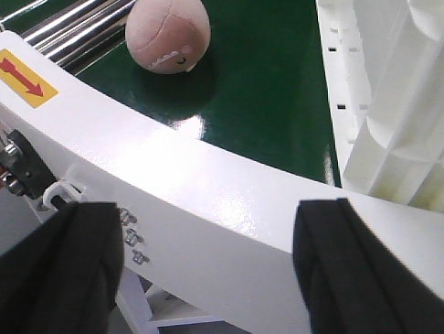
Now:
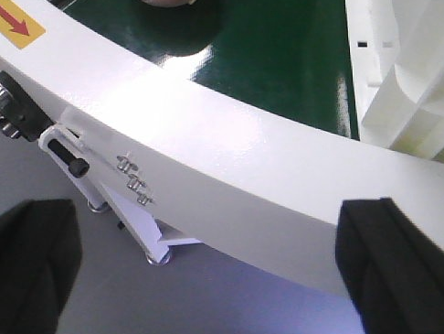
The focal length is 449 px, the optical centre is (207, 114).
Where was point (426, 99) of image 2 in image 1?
[394, 144]
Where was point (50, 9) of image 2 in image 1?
[63, 74]
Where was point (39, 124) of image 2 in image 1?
[44, 182]
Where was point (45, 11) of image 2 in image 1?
[58, 76]
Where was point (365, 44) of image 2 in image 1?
[344, 107]
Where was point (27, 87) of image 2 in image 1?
[37, 144]
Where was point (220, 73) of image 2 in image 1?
[215, 131]
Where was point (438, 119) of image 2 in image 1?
[408, 165]
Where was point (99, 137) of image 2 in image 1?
[101, 189]
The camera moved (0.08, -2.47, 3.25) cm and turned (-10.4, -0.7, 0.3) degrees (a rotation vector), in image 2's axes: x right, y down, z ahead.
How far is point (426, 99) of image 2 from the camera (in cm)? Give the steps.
Match in image 1: (394, 144)
Lens distortion: small
Without the rotation = (394, 144) rotated by (10.4, 0.7, -0.3) degrees = (401, 61)
Parallax in y = 61 − 99 = -38 px
Pixels from centre = 61 − 114 = -53 px
Depth = (focal length × move down − pixels from centre × move ahead) ÷ parallax = (449 × (-2.47) − (-53) × 3.25) ÷ (-38) = (-1109.03 − (-172.25)) ÷ (-38) = -936.78 ÷ (-38) = 24.7 cm
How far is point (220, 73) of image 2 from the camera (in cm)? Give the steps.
Match in image 1: (215, 131)
Lens distortion: small
Without the rotation = (215, 131) rotated by (10.4, 0.7, -0.3) degrees = (220, 49)
Parallax in y = 49 − 73 = -24 px
Pixels from centre = 49 − 114 = -65 px
Depth = (focal length × move down − pixels from centre × move ahead) ÷ parallax = (449 × (-2.47) − (-65) × 3.25) ÷ (-24) = (-1109.03 − (-211.25)) ÷ (-24) = -897.78 ÷ (-24) = 37.4 cm
